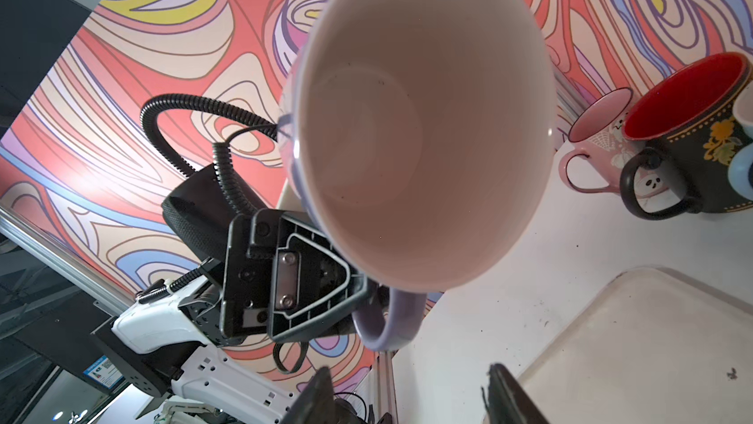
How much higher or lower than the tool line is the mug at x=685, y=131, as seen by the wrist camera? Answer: Up by 2.4 cm
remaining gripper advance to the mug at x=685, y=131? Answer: 21.1 cm
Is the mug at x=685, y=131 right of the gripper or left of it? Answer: Right
